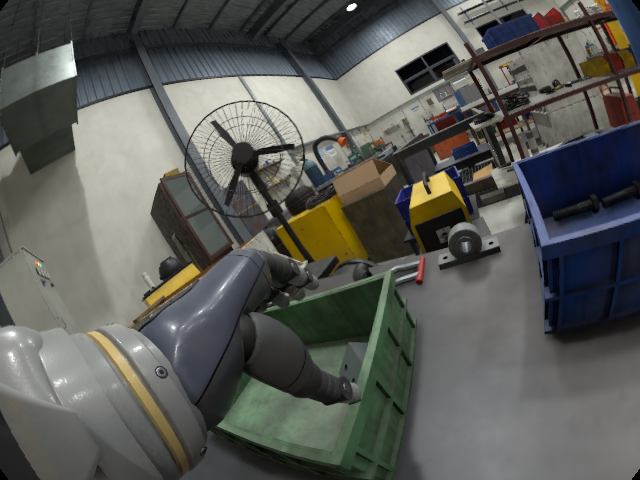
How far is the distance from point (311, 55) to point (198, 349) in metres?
12.245

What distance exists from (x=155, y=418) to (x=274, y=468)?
0.321 meters

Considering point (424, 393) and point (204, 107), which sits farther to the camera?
point (204, 107)

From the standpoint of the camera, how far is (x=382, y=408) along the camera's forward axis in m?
0.189

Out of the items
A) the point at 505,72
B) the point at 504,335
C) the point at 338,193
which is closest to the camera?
the point at 504,335

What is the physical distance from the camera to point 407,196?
1.695 meters

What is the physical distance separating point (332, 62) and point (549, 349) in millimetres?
12603

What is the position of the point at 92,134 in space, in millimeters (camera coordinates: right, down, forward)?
(-3975, -1843, 2467)

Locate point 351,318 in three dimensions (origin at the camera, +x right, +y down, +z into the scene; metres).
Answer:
(0.053, 0.132, 0.382)

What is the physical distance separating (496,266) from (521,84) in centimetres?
343.2

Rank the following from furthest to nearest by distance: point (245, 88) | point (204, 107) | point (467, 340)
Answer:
1. point (245, 88)
2. point (204, 107)
3. point (467, 340)

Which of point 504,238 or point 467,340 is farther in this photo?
point 504,238

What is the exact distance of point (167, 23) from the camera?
3.633 m

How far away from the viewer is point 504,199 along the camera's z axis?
5.907 feet

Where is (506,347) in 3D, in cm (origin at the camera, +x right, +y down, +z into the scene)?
(22.6, 13.0, 20.4)

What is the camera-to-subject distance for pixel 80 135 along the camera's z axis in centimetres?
228.4

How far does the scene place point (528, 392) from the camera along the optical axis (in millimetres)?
138

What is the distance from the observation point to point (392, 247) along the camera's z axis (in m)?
2.169

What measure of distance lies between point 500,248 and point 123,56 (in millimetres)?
7044

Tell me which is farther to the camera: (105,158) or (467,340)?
(105,158)

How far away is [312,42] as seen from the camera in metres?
8.815

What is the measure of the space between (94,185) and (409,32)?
11.634 meters

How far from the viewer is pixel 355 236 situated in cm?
234.9
